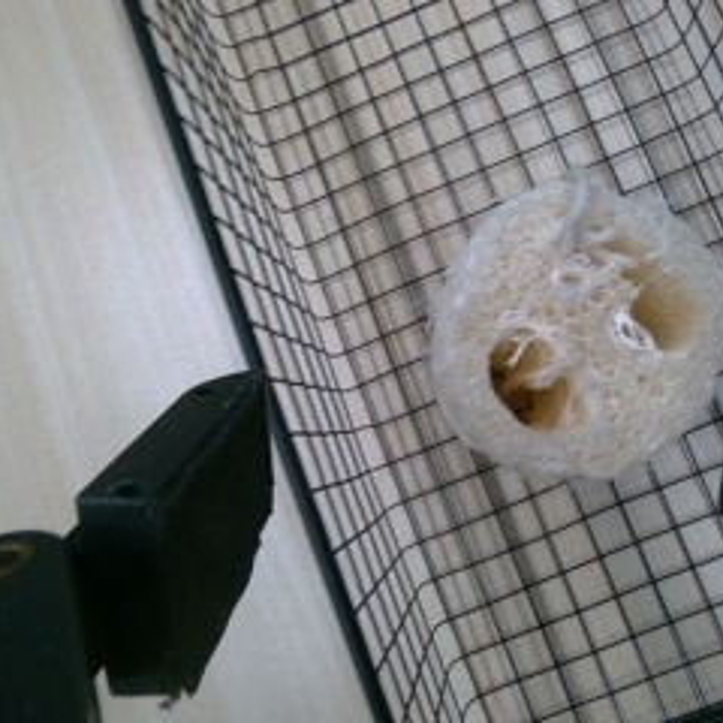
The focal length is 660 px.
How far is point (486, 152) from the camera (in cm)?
22.2
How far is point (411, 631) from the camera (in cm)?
21.0
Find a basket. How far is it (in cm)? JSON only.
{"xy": [543, 600], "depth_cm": 20.7}
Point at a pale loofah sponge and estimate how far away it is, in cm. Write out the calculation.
Position in the image: (582, 311)
Opposite edges: (533, 471), (621, 196)
Size in pixels = sqrt((621 - 533)**2 + (471 - 196)**2) = 289 px
Actual size ~ 5.8 cm
Distance = focal length * actual size / size in pixels = 660 * 5.8 / 289 = 13.2 cm
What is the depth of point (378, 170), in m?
0.23
